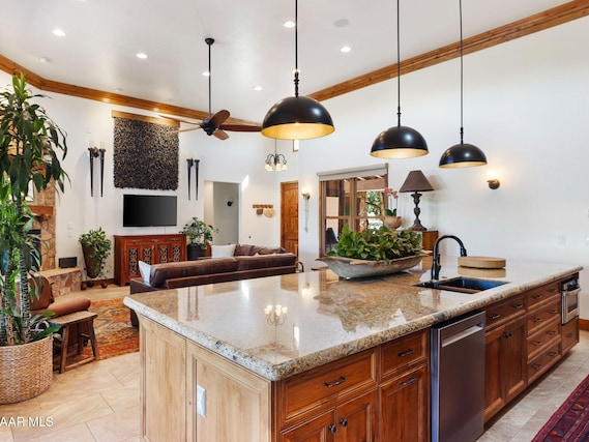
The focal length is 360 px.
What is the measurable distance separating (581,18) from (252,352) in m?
5.56

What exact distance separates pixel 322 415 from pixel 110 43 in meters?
5.70

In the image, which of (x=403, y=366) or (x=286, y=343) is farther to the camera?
(x=403, y=366)

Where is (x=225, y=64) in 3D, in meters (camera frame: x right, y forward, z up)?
(-1.15, 5.90, 2.58)

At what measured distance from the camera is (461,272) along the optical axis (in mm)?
2974

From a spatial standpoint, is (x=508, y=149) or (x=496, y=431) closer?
(x=496, y=431)

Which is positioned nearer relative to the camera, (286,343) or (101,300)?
(286,343)

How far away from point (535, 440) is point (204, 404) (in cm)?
208

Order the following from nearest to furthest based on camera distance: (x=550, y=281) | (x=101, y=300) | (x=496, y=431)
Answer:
(x=496, y=431) < (x=550, y=281) < (x=101, y=300)

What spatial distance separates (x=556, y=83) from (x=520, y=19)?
3.23 feet

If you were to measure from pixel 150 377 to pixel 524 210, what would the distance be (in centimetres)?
490

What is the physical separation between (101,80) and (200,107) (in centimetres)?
227

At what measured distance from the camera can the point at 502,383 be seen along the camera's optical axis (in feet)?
7.83

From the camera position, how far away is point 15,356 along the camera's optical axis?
2.53 meters

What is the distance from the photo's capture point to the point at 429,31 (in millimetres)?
4998

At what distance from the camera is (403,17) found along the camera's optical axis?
15.0 feet

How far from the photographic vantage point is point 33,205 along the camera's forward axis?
5.98 metres

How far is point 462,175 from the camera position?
5448mm

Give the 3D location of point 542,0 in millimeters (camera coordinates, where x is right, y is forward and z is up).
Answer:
(2918, 4338, 2595)

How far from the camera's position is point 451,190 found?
18.3ft

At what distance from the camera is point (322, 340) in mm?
1333

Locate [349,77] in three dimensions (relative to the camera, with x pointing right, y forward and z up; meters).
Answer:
(1.01, 6.69, 2.66)

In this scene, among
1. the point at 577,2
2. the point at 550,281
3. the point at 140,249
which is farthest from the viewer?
the point at 140,249
